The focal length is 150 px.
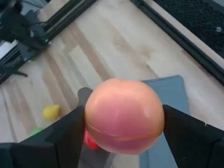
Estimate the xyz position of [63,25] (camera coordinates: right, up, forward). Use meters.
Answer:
(-0.179, 0.215, 0.556)

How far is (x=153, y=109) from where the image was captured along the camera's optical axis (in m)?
0.085

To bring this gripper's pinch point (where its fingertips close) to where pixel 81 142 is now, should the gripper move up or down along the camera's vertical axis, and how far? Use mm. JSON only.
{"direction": "down", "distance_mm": 17}

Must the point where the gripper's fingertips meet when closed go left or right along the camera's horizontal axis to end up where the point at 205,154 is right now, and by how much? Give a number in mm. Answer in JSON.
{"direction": "right", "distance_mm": 31}

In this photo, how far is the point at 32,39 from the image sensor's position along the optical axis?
0.518 m

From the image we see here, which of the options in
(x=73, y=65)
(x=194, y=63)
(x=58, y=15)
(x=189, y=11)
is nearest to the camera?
(x=194, y=63)

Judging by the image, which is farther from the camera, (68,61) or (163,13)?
(68,61)

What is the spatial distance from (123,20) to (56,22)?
0.857ft

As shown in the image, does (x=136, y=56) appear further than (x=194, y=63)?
Yes

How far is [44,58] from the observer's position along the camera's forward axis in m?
0.555

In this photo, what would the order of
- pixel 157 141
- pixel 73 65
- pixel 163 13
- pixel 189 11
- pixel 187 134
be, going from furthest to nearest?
pixel 189 11, pixel 73 65, pixel 163 13, pixel 157 141, pixel 187 134

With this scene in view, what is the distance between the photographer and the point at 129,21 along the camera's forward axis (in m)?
0.478

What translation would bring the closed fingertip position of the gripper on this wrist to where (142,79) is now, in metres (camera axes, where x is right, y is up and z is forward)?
(0.075, 0.032, 0.305)

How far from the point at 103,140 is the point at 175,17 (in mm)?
793

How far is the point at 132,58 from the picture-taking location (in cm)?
44.0

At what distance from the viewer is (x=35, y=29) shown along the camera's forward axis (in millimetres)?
557

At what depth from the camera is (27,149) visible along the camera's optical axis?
42mm

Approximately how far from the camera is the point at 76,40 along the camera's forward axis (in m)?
0.527

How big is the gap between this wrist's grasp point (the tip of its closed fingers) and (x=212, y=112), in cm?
32.1

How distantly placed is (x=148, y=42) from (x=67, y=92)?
0.951 feet

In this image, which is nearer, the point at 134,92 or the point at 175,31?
the point at 134,92

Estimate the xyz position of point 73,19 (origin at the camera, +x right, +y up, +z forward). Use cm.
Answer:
(-14.1, 23.9, 55.6)

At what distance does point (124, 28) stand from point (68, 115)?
0.442 m

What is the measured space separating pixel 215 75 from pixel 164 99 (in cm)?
12.7

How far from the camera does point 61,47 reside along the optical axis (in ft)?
1.780

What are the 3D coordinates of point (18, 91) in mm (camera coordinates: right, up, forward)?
(-351, -27, 554)

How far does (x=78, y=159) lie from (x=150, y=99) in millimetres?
54
